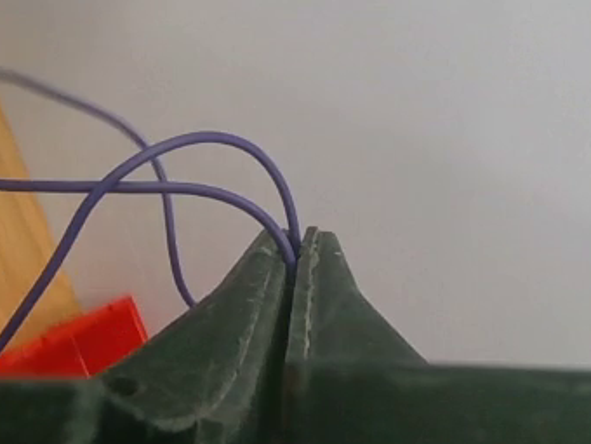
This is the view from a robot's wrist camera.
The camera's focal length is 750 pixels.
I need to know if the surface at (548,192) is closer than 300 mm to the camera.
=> No
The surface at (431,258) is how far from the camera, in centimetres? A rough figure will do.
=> About 64 cm.
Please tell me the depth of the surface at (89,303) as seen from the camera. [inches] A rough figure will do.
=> Roughly 30 in from the viewpoint.
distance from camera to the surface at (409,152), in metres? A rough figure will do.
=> Roughly 0.63 m from the viewpoint.
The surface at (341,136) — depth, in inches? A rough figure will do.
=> It's 26 in away.
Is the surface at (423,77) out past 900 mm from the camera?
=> No
